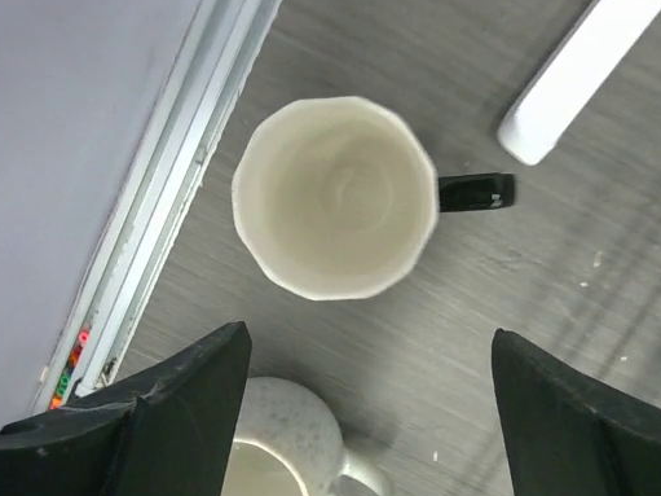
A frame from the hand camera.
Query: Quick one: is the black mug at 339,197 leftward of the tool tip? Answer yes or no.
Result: yes
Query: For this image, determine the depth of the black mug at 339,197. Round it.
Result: roughly 32 cm
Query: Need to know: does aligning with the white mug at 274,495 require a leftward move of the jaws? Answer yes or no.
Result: yes
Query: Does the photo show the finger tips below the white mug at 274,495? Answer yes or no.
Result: no
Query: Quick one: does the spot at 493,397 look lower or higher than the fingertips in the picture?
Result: lower
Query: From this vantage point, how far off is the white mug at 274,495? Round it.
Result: roughly 32 cm
